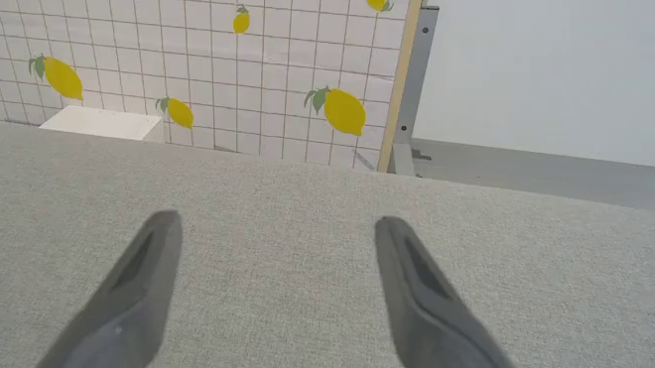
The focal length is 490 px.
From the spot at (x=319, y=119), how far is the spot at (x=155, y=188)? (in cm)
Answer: 60.5cm
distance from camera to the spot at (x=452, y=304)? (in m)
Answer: 0.086m
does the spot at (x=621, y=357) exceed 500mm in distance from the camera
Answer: no
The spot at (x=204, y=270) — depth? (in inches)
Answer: 12.4in
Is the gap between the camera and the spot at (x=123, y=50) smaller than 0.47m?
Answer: no
